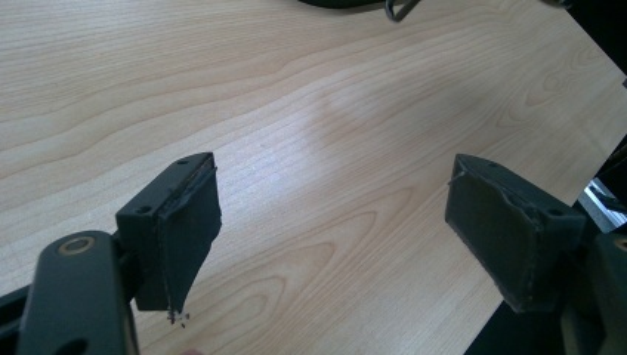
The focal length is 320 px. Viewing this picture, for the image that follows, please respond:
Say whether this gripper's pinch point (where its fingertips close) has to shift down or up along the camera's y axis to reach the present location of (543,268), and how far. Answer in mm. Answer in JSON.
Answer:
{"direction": "down", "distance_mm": 26}

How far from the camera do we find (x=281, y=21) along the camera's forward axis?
0.256m

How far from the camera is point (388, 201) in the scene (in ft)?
0.730

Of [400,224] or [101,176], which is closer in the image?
[101,176]

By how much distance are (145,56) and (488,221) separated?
20.7cm

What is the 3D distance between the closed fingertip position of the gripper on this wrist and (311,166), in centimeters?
10.3

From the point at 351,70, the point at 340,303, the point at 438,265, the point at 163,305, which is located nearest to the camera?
the point at 163,305

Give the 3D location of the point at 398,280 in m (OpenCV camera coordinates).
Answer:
(0.053, 0.064, 0.201)

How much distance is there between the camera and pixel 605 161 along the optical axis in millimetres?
367

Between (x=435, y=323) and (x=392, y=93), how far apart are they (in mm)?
177

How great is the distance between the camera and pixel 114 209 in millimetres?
157

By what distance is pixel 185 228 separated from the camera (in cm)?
8.4

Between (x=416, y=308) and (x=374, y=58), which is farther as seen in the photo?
(x=374, y=58)

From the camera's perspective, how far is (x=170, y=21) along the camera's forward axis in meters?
0.216

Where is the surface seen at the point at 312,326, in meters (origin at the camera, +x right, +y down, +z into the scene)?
(-0.001, 0.079, 0.170)

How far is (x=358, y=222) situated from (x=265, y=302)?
7.6 centimetres

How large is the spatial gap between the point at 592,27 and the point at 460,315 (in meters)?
0.600

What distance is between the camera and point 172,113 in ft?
0.620

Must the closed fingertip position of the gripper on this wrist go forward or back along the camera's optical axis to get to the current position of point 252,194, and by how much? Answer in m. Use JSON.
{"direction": "forward", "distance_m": 0.080}

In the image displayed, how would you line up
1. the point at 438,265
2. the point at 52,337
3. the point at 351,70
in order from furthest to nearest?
the point at 351,70 > the point at 438,265 > the point at 52,337

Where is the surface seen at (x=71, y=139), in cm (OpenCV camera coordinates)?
(-12.4, -1.9, 16.3)

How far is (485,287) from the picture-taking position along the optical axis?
0.736 ft

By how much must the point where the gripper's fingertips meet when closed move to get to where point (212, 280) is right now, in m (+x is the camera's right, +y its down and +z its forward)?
(-0.056, 0.056, 0.053)

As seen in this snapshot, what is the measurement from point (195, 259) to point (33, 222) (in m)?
0.105

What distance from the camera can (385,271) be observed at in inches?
7.86

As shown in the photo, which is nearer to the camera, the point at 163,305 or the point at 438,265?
the point at 163,305

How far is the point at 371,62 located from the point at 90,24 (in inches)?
8.00
